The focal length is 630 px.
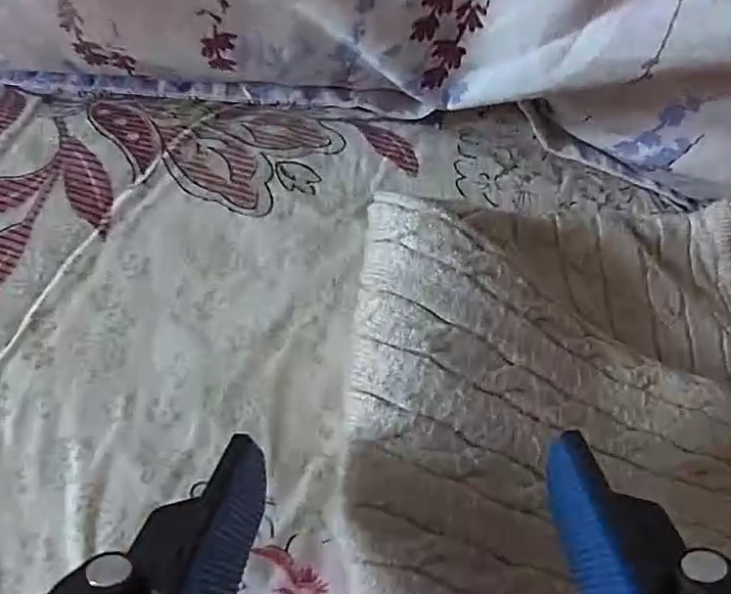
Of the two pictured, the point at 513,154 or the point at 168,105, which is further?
the point at 513,154

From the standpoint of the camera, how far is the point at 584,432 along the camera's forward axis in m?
0.146

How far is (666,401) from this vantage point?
15.7 cm

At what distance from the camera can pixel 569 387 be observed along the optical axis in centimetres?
15.1

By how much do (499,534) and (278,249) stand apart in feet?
0.305

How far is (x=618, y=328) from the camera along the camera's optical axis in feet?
0.577

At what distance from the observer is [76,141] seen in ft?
0.564

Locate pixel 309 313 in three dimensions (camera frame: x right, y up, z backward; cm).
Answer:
(-1.5, -0.4, -16.2)

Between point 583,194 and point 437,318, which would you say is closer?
point 437,318

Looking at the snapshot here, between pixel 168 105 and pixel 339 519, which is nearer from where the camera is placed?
pixel 339 519

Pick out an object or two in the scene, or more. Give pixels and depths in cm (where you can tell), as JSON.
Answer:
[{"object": "floral bedspread", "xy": [5, 344], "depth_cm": 13.9}, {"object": "beige cable-knit sweater", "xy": [670, 446]}]

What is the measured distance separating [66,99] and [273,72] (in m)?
0.069

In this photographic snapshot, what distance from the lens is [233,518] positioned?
97 mm

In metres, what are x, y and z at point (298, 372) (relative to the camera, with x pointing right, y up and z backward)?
(-0.017, -0.019, -0.154)

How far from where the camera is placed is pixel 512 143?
21.2 centimetres

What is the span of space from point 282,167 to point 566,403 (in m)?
0.104

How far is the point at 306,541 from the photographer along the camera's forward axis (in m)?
0.133

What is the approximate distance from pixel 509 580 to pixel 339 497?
0.043 m
